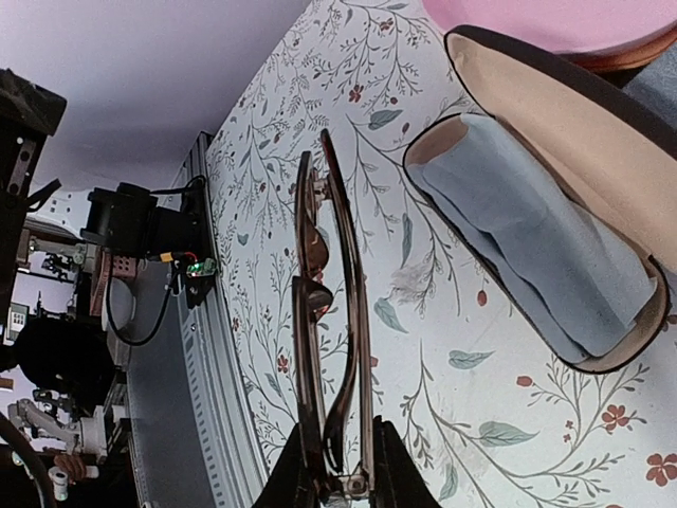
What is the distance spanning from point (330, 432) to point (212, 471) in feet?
1.180

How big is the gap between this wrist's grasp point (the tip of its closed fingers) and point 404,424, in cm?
12.0

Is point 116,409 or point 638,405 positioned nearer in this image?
point 638,405

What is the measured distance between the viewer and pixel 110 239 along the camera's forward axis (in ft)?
1.185

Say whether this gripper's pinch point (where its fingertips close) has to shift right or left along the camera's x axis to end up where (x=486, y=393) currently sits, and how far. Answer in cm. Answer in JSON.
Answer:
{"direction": "right", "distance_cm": 7.4}

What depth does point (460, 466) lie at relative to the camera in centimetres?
16.4

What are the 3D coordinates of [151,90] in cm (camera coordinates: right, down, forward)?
(-31.3, -26.8, 50.4)

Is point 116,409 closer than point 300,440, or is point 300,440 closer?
point 300,440

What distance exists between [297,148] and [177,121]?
363 millimetres

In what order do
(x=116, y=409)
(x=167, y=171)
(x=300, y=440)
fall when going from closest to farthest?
1. (x=300, y=440)
2. (x=167, y=171)
3. (x=116, y=409)

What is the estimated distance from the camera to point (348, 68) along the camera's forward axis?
309 millimetres

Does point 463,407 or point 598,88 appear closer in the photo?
point 598,88

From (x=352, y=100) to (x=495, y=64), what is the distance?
17.3 centimetres

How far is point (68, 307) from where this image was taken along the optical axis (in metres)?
2.716

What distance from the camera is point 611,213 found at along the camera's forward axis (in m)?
0.124

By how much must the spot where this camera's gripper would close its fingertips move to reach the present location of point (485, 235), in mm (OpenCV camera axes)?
(64, -60, 62)

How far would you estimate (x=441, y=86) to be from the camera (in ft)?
0.744

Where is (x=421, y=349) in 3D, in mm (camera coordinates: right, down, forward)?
(47, 56, 200)

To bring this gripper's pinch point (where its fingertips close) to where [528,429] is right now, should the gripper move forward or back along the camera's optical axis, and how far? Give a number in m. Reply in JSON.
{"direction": "forward", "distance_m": 0.052}

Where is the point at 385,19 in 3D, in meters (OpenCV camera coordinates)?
(0.042, -0.215, 0.286)

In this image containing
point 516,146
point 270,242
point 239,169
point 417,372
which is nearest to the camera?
point 516,146

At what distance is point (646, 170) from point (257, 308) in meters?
0.314

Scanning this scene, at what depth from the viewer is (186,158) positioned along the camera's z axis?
2.014 feet

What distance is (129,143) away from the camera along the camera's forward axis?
1.875 ft

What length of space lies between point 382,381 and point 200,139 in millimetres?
537

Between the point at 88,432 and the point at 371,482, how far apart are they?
108.0 centimetres

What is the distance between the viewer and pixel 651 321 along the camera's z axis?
103 mm
